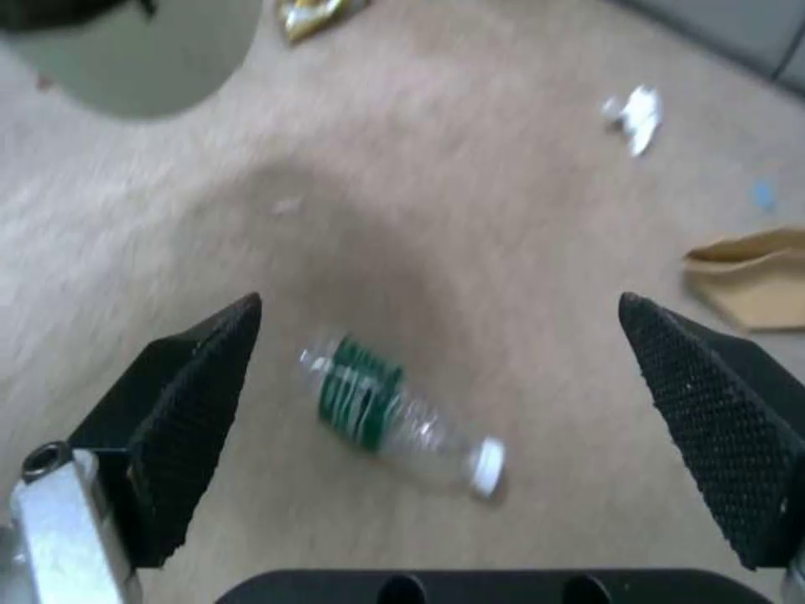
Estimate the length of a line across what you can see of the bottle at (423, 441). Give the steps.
Physical span ≈ 20.5 cm
Opposite edges: (302, 353), (494, 492)
Span in the image = √((494 − 302)² + (492 − 353)²) = 237 px
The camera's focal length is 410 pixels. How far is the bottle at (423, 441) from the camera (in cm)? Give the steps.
Distance = focal length × physical span ÷ span in the image = 410 × 20.5 ÷ 237 = 35.5 cm
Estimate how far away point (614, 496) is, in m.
0.35
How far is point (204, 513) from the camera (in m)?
0.33
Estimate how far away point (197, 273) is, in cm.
45.8
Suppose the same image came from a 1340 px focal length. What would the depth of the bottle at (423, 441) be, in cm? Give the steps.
Distance = focal length × physical span ÷ span in the image = 1340 × 20.5 ÷ 237 = 115.9 cm
